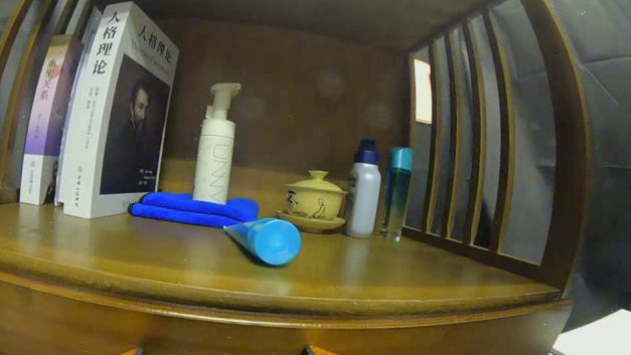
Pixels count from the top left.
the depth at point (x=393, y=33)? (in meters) Approx. 0.488 m.
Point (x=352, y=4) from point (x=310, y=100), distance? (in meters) Approx. 0.194 m.
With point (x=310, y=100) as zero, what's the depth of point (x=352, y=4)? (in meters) Approx. -0.109 m.
